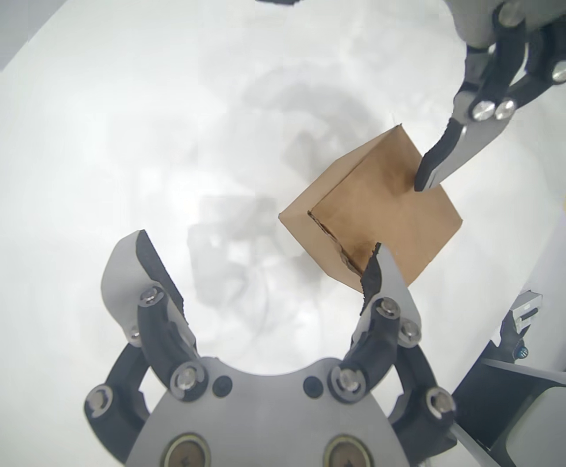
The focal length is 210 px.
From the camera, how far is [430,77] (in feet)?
0.71

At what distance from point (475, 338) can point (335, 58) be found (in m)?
0.38

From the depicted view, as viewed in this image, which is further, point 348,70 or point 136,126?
point 348,70

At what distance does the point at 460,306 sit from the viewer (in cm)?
24.9

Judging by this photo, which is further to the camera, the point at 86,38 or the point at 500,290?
the point at 500,290

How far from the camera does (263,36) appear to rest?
181mm

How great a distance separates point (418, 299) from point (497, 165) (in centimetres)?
19.7

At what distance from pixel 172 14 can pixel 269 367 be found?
33.3 cm

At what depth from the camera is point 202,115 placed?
177 mm

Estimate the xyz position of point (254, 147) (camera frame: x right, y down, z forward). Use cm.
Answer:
(-1.4, -7.8, 18.8)

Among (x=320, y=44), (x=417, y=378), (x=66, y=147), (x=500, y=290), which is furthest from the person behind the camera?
(x=500, y=290)

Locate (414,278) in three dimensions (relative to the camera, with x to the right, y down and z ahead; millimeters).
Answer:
(93, 28, 134)

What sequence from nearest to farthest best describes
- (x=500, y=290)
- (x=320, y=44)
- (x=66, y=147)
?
(x=66, y=147)
(x=320, y=44)
(x=500, y=290)

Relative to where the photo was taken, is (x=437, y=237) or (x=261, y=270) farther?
(x=261, y=270)

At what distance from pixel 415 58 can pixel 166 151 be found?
0.27 metres

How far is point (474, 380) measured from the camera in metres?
0.53

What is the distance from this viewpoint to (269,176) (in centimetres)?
19.2

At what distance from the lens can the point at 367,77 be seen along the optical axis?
20.3 centimetres

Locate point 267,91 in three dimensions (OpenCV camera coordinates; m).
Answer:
(-0.003, -0.129, 0.186)

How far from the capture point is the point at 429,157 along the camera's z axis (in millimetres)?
111

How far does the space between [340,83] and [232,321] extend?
0.25 meters

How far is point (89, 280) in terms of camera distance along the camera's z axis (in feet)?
0.56

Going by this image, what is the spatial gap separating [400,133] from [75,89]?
0.24 meters
